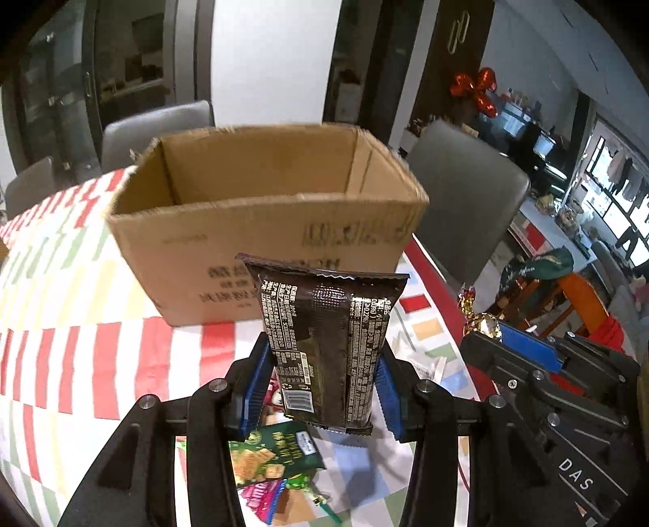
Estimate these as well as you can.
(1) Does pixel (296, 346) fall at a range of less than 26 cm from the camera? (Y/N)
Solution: Y
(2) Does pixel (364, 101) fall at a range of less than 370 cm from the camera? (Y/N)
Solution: Y
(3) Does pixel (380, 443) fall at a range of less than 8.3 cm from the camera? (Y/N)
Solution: N
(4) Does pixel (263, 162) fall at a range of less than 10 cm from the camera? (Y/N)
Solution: N
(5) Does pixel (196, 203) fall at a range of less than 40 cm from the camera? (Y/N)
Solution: Y
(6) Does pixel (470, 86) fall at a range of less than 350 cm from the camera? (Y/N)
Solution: Y
